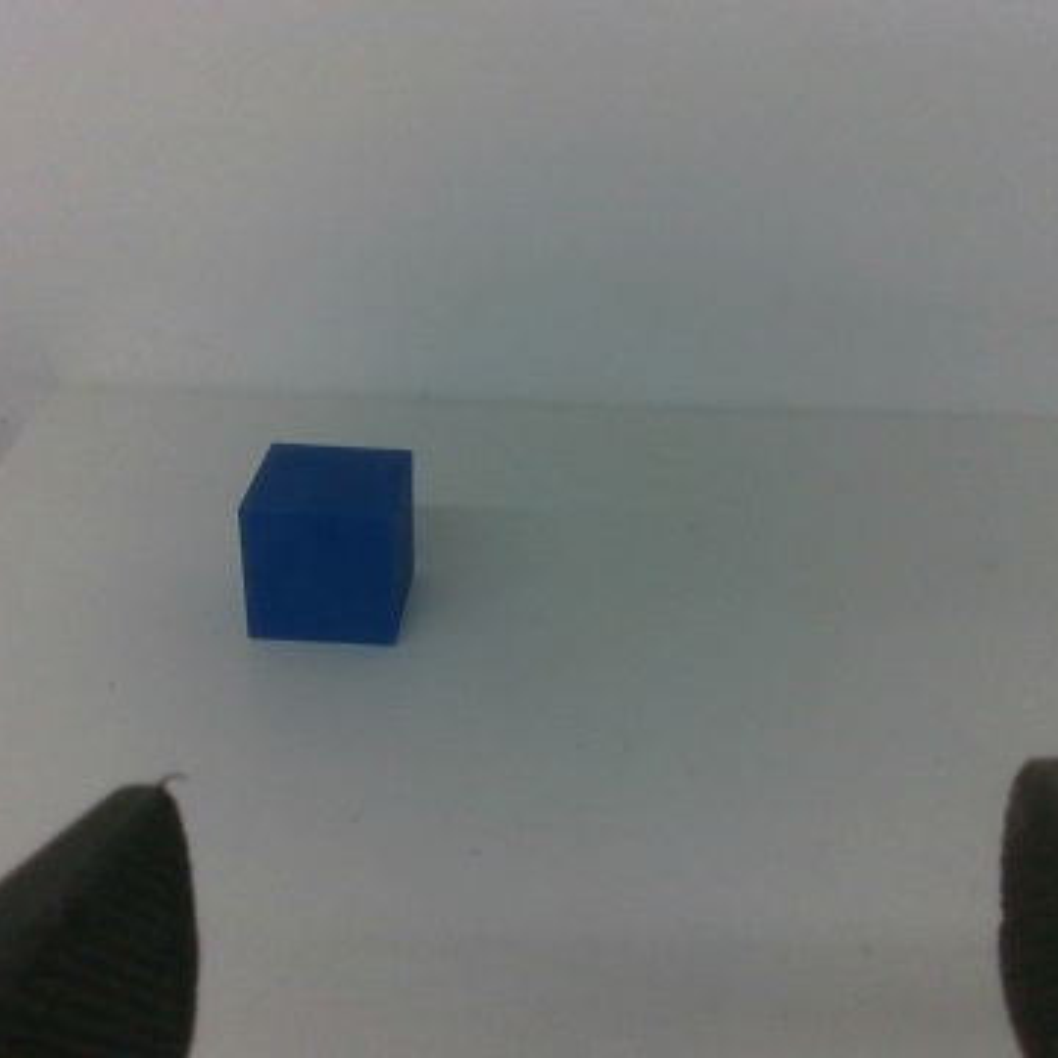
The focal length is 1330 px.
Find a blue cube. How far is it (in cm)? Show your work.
Position in the image: (327, 509)
Endpoints: (326, 448), (326, 639)
Size in the image = 639 − 448 = 191 px
Actual size ≈ 6.8 cm
Distance from the camera = focal length × actual size / size in the image = 1330 × 6.8 / 191 = 47.4 cm
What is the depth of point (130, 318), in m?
0.62
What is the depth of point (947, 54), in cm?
56.7
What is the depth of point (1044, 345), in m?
0.63
